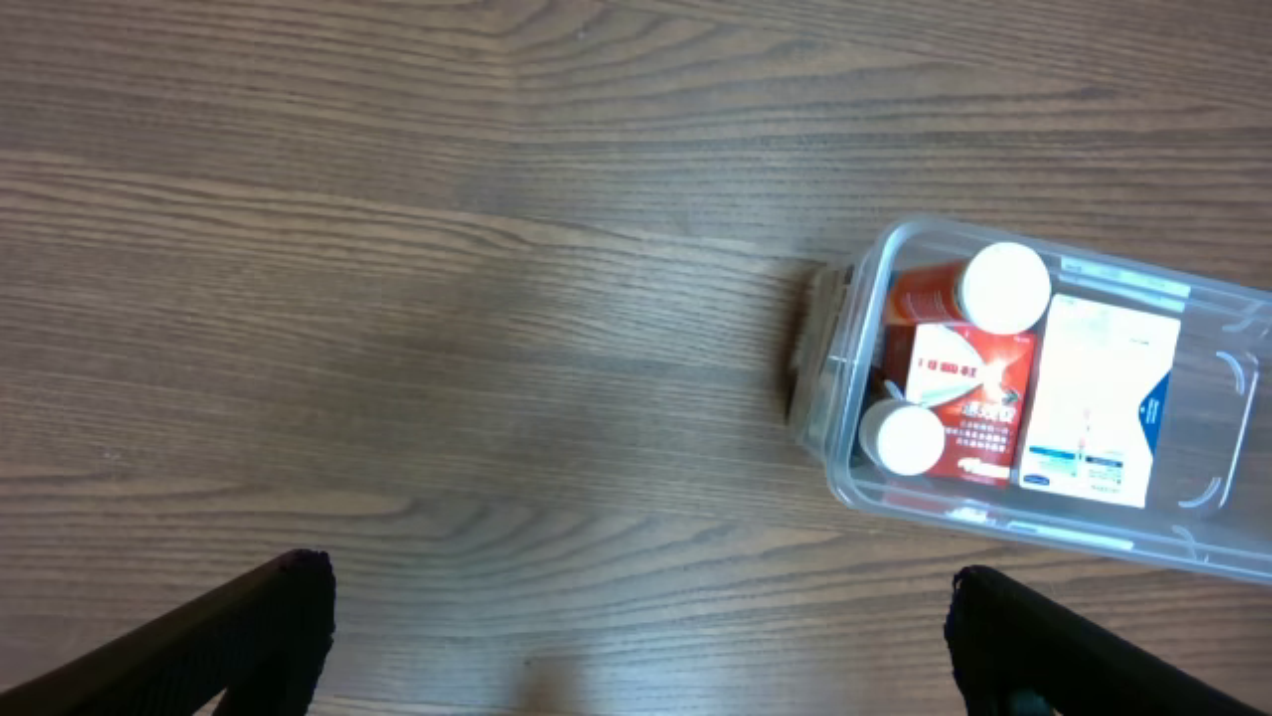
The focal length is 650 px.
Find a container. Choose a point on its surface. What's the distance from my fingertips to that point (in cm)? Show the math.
Where the fingertips would meet: pixel (632, 588), depth: about 9.5 cm
Container: pixel (1199, 528), depth: about 41.3 cm
Forward = object depth - fingertip depth = 41.3 - 9.5 = 31.8 cm
Right of the fingertips: about 36.3 cm
Down from the fingertips: about 7.5 cm
Straight-line distance = sqrt(forward^2 + right^2 + down^2) = sqrt(31.8^2 + 36.3^2 + 7.5^2) = 48.8 cm
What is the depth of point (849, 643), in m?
0.395
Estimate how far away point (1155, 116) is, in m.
0.389
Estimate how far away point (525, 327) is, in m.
0.361
